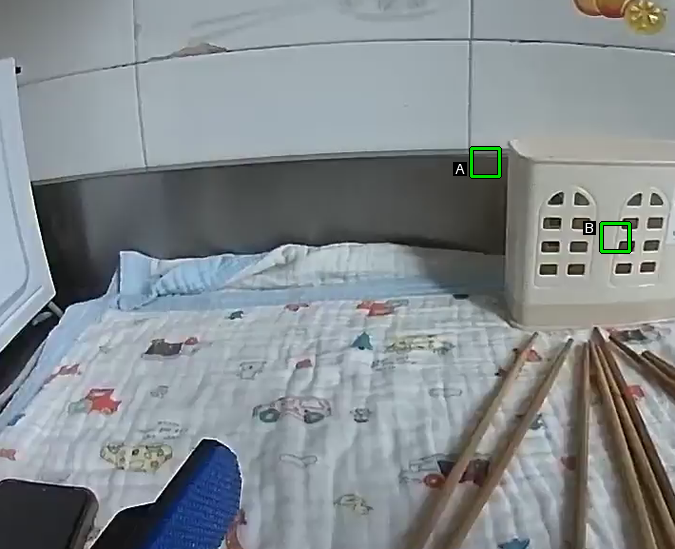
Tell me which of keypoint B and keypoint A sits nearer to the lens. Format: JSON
{"value": "keypoint B"}
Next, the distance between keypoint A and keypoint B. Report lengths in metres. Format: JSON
{"value_m": 0.159}
